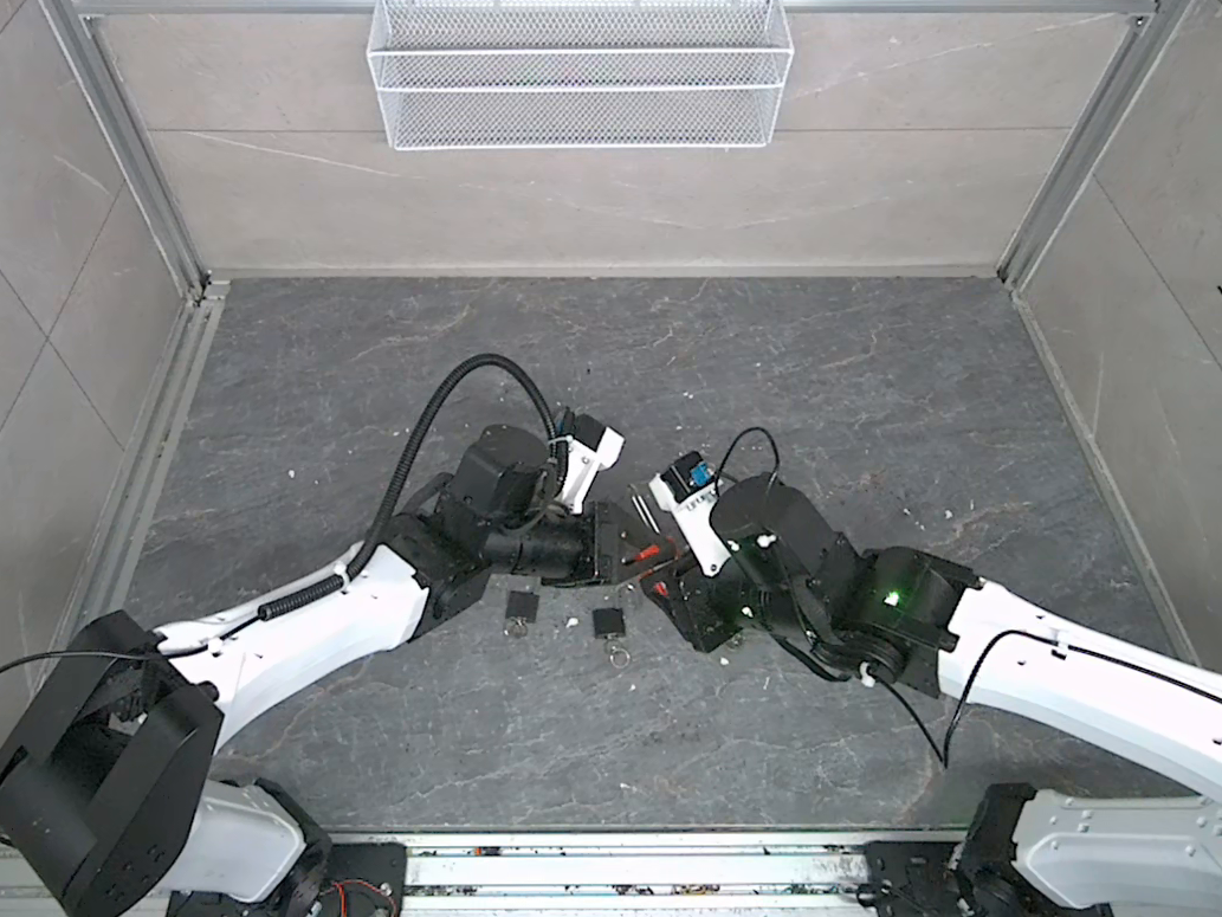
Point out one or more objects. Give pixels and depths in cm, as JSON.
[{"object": "white wire mesh basket", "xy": [454, 82], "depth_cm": 102.3}, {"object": "aluminium front rail", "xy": [451, 892], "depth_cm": 76.2}]
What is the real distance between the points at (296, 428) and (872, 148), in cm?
81.3
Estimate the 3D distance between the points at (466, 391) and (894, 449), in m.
0.54
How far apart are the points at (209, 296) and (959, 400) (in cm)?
103.6
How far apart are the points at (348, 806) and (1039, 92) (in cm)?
110.4
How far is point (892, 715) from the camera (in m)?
0.85
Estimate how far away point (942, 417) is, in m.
1.08
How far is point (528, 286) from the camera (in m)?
1.22
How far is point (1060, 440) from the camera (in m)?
1.07
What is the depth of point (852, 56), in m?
1.01
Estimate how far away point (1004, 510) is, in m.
1.00
